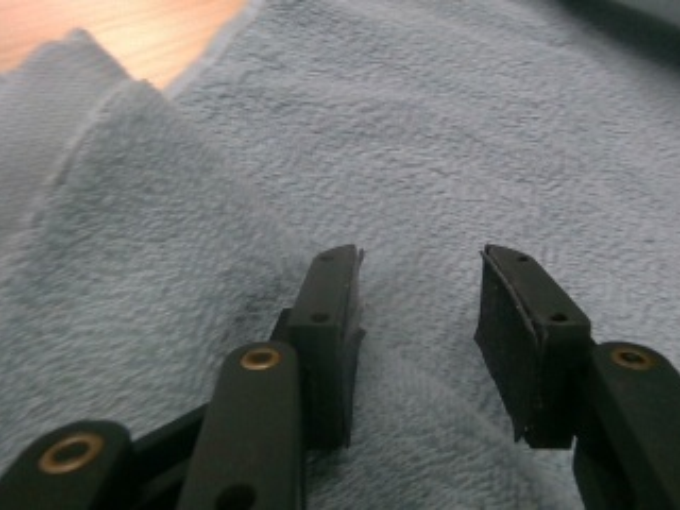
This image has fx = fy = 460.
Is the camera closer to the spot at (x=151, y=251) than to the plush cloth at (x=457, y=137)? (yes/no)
yes
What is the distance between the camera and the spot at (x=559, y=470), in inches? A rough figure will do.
around 4 inches
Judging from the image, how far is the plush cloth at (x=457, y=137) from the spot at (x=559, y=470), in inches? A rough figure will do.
around 5 inches
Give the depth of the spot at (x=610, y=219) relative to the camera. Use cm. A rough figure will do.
around 16 centimetres
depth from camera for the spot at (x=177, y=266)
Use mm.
around 105 millimetres
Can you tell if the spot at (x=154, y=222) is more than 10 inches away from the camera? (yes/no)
no
